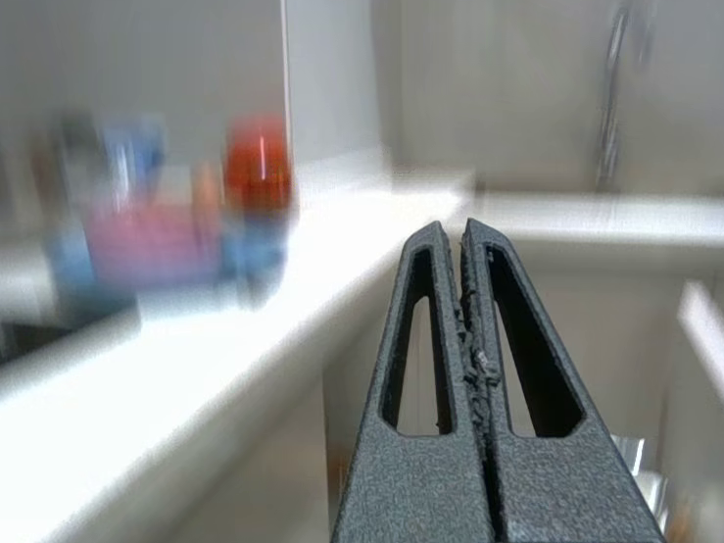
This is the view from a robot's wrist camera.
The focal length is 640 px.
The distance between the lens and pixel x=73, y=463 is 291 mm.
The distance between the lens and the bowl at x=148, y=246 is 507 mm.
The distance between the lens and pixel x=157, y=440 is 307 mm.
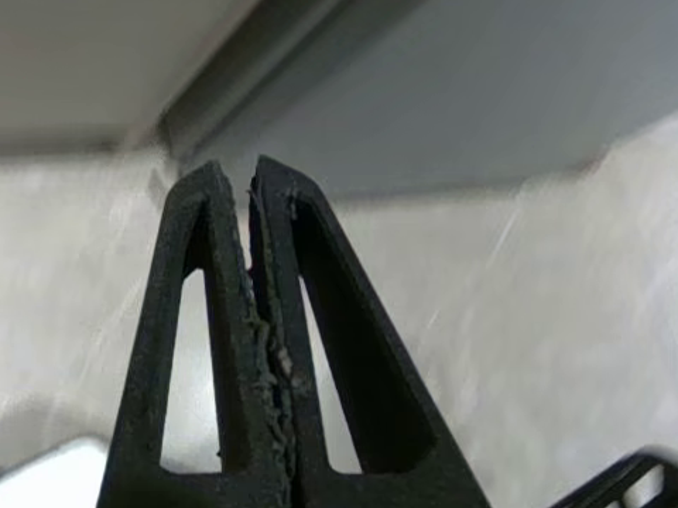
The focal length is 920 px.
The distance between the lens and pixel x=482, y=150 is 1252 mm.
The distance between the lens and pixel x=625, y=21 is 960 mm.
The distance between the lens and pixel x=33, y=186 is 1085 mm.
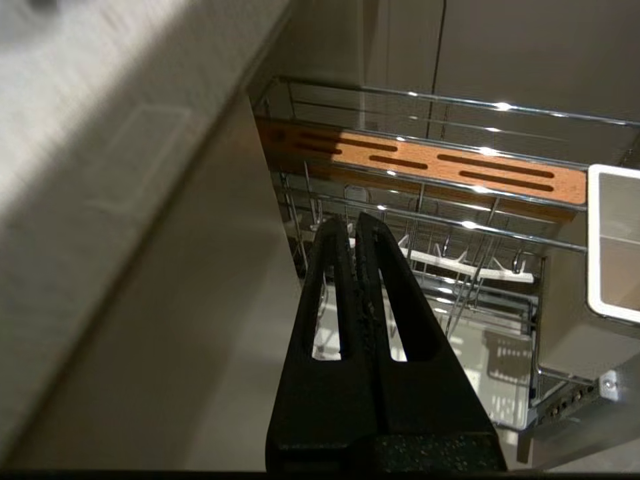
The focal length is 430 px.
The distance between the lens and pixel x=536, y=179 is 426 mm.
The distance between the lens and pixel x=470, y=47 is 554 mm.
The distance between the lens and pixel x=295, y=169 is 492 mm.
